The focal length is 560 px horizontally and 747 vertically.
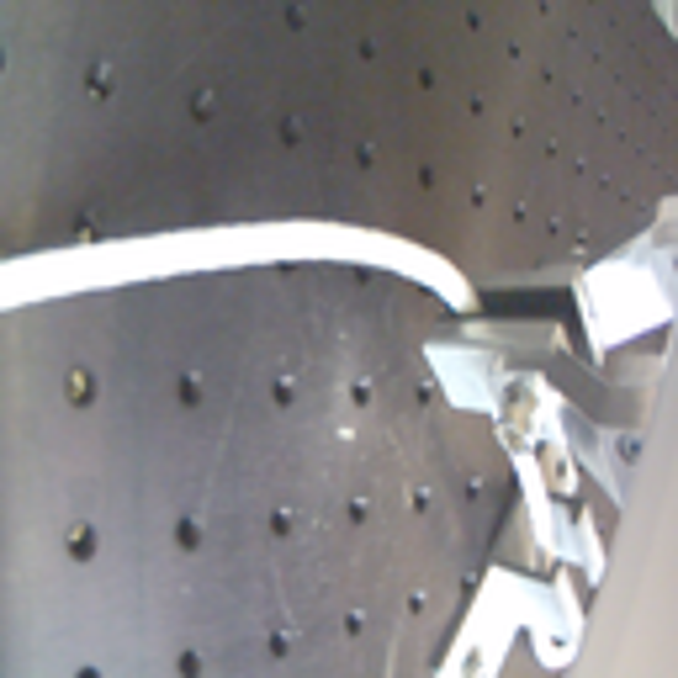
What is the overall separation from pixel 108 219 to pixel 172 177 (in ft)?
0.056

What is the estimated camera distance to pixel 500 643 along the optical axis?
19.4 cm

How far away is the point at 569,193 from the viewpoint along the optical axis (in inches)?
9.00

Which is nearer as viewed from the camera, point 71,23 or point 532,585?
point 71,23

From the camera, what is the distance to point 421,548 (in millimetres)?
172

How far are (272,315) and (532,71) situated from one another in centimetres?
14.5

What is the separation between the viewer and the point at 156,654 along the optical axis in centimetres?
12.0

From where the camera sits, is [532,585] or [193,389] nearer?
[193,389]

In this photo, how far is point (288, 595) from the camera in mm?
142

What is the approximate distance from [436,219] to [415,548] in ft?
0.256

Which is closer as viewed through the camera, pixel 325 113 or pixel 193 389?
pixel 193 389

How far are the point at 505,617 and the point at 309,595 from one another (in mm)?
89

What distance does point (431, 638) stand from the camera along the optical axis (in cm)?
17.5

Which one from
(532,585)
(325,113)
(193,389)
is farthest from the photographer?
(532,585)

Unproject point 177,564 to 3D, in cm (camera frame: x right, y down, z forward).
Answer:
(-3.7, 3.8, 12.4)

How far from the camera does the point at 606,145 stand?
25.4 centimetres

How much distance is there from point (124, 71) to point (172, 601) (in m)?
0.092

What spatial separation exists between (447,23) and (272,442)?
0.403 ft

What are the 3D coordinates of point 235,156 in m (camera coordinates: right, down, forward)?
(-0.024, -0.034, 0.134)

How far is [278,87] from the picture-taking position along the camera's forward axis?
0.141 metres

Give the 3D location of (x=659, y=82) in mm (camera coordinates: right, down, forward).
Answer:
(208, -126, 310)

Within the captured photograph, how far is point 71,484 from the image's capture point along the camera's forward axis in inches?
4.30

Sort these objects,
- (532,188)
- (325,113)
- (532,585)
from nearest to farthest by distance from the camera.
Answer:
(325,113)
(532,585)
(532,188)
